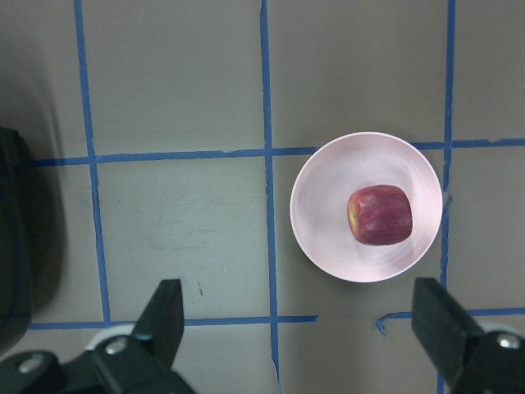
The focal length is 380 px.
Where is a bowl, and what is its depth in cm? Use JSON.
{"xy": [354, 162], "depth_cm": 50.6}
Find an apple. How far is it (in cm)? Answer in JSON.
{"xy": [378, 209], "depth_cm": 44.2}
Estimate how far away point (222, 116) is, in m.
0.506
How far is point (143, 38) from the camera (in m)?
0.493
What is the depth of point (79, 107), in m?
0.505
